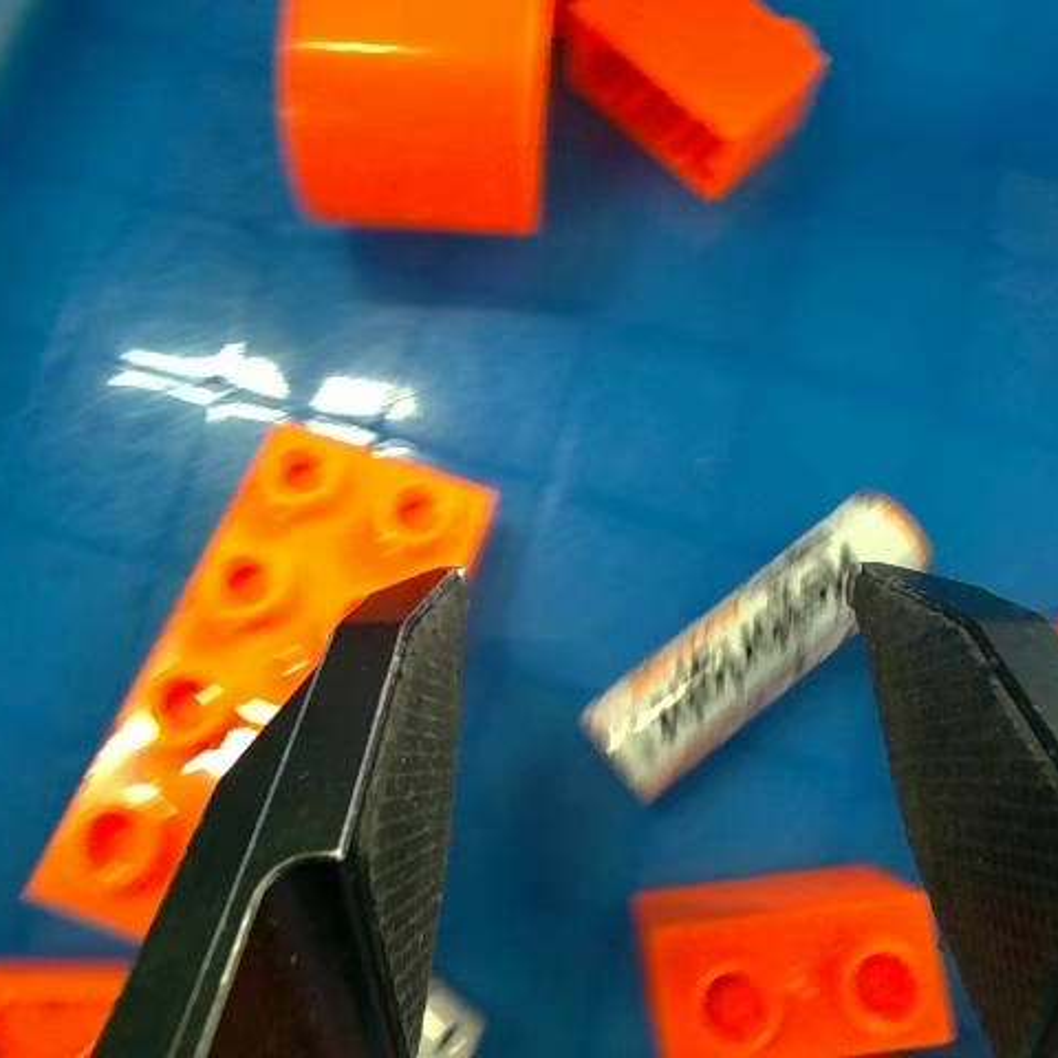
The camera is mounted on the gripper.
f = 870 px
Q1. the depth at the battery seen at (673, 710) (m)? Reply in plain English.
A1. Looks like 0.11 metres.

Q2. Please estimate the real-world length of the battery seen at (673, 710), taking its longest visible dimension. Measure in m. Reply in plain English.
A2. Around 0.05 metres, longest side.

